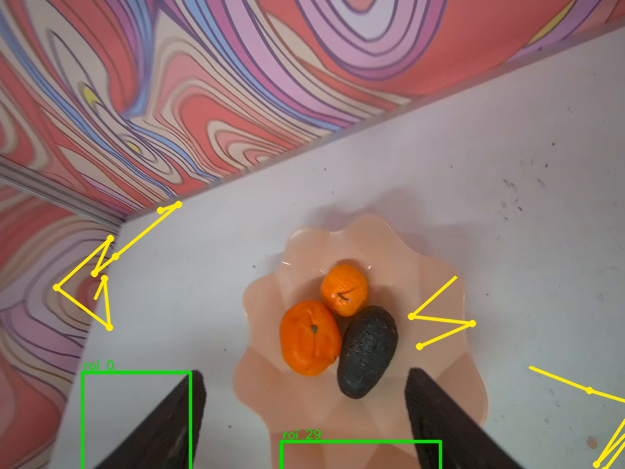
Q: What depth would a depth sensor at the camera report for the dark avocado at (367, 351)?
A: 25.8 centimetres.
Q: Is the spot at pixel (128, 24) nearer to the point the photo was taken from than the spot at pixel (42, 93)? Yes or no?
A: Yes.
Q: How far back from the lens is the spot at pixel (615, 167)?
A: 27.5 centimetres.
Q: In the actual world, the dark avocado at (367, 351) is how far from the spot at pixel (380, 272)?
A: 8.9 centimetres.
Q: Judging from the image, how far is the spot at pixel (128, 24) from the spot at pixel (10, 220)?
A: 50.7 centimetres.
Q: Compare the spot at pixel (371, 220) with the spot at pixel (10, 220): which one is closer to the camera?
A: The spot at pixel (371, 220).
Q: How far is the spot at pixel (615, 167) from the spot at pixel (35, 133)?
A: 88.0 centimetres.
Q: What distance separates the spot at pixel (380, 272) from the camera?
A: 31.4 centimetres.
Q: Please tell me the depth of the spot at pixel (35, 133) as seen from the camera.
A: 49.2 centimetres.
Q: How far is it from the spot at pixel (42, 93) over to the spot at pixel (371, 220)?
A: 57.6 centimetres.
